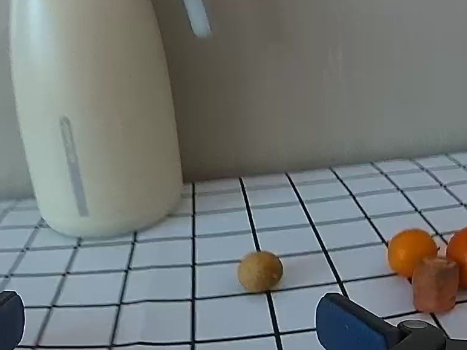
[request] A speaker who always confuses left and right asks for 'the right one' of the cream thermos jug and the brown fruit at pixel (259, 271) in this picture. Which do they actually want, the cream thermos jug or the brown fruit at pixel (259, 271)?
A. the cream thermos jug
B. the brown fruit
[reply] A.
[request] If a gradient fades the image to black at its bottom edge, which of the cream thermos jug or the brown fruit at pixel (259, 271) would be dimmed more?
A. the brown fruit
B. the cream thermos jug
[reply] A.
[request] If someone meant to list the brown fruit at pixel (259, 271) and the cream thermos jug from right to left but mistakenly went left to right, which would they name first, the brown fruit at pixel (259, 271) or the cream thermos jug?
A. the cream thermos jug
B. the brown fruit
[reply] A.
